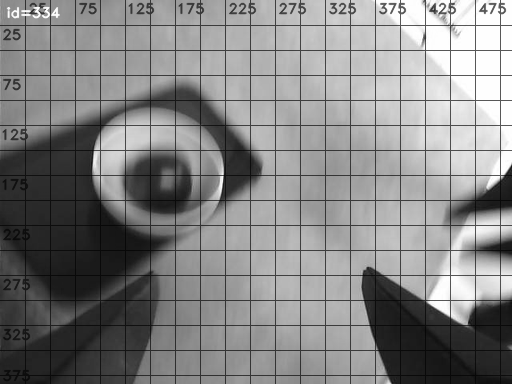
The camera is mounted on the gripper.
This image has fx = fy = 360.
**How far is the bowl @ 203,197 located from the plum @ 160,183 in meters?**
0.047 m

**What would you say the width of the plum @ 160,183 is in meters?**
0.061 m

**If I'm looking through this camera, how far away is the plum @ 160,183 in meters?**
0.354 m

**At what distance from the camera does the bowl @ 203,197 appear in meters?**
0.378 m

